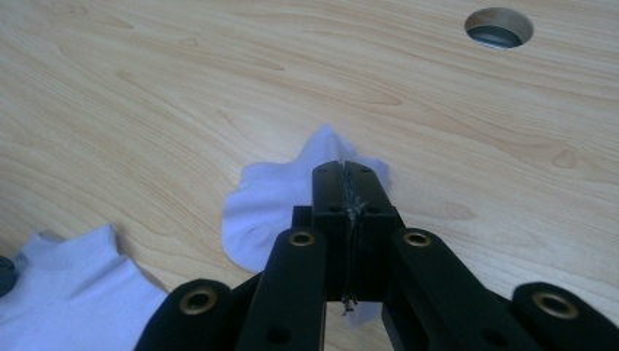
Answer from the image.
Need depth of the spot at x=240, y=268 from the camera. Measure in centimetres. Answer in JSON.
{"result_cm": 18.3}
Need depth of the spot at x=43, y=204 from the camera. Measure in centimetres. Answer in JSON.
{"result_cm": 22.3}
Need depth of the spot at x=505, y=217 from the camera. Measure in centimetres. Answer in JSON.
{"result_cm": 17.8}
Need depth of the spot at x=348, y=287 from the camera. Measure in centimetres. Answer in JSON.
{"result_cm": 8.2}
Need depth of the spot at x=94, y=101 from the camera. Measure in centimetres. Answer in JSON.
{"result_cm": 26.8}
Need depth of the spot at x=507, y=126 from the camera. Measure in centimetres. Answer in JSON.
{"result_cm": 20.6}
